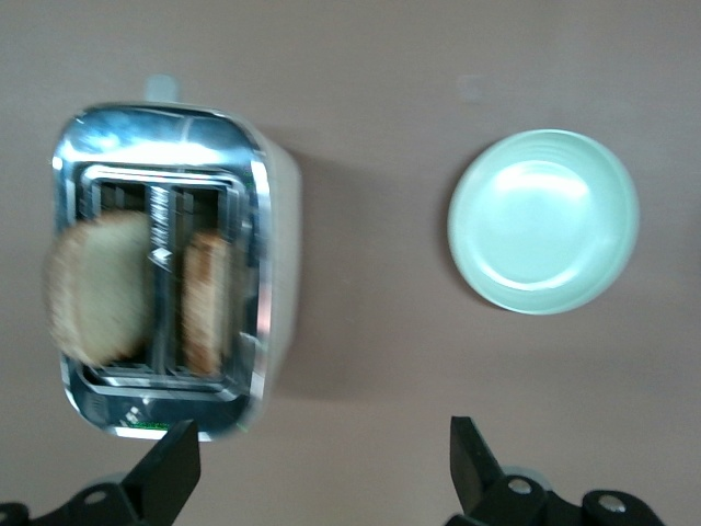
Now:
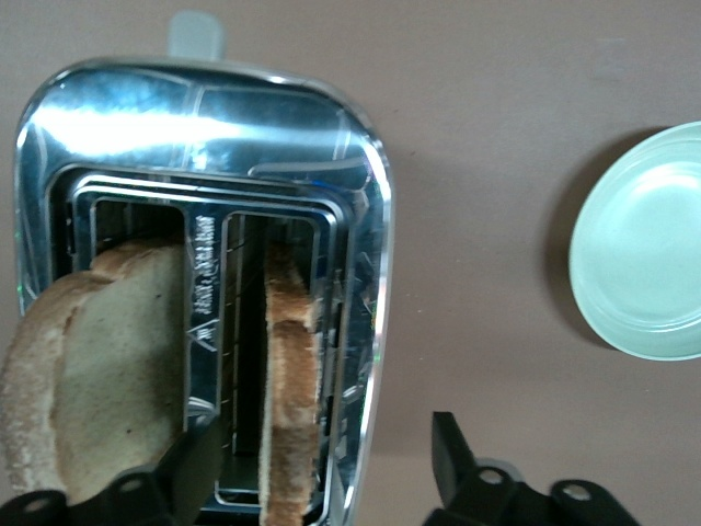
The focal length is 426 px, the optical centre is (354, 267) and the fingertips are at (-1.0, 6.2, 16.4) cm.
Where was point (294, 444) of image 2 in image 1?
[199, 304]
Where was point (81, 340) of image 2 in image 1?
[88, 251]
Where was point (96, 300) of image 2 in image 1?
[97, 233]
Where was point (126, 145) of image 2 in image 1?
[115, 149]
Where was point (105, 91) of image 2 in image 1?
[103, 120]
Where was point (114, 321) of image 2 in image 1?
[106, 247]
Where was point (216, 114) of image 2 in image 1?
[165, 131]
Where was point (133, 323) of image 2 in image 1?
[117, 252]
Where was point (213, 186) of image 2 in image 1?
[165, 171]
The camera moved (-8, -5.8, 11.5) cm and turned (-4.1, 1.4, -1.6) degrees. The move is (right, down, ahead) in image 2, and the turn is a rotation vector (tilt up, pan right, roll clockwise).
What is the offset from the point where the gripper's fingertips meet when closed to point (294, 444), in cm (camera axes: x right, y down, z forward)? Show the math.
Match in image 1: (199, 304)
Lens distortion: small
Corrected for the turn = (199, 304) rotated by (4.1, -1.4, 1.6) degrees = (187, 269)
Shift in y = 269 - 444 = -175 px
Pixels from centre = 269 - 267 = 2 px
Depth = (focal length × move down - pixels from centre × move ahead) / shift = (426 × (-5.8) - 2 × 11.5) / (-175) = (-2470.8 - 23) / (-175) = -2493.8 / (-175) = 14.3 cm
Right of the camera = (x - centre x) × depth / focal length = (294 - 354) × 14.3 / 426 = -2.0 cm
Down from the camera = (y - centre y) × depth / focal length = (444 - 267) × 14.3 / 426 = 5.9 cm
Offset = (right, down, depth) - fingertips = (-2.0, 5.9, 14.3) - (-1.0, 6.2, 16.4) = (-1.0, -0.3, -2.1) cm
Would the fingertips close on that exact spot? yes
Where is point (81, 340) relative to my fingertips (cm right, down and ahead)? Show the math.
Match in image 1: (88, 251)
Lens distortion: small
Corrected for the turn = (88, 251) rotated by (4.1, -1.4, 1.6) degrees = (73, 212)
Shift in y = 212 - 340 = -128 px
Pixels from centre = 212 - 267 = -55 px
Depth = (focal length × move down - pixels from centre × move ahead) / shift = (426 × (-5.8) - (-55) × 11.5) / (-128) = (-2470.8 - (-632.5)) / (-128) = -1838.3 / (-128) = 14.4 cm
Right of the camera = (x - centre x) × depth / focal length = (81 - 354) × 14.4 / 426 = -9.2 cm
Down from the camera = (y - centre y) × depth / focal length = (340 - 267) × 14.4 / 426 = 2.5 cm
Offset = (right, down, depth) - fingertips = (-9.2, 2.5, 14.4) - (-1.0, 6.2, 16.4) = (-8.2, -3.7, -2.0) cm
Would the fingertips close on that exact spot? no
